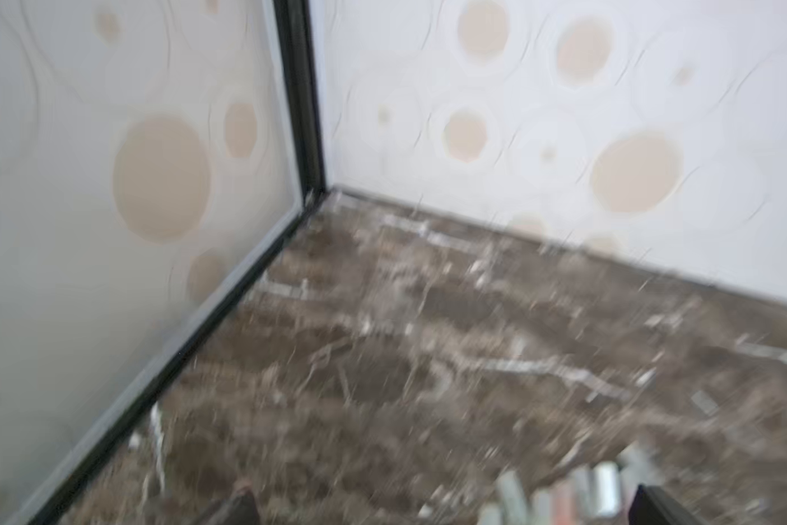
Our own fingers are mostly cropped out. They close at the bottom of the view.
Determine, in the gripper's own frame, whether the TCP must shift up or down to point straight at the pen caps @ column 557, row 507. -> down
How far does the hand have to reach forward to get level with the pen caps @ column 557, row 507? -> 0.124 meters
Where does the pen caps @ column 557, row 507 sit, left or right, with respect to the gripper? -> right
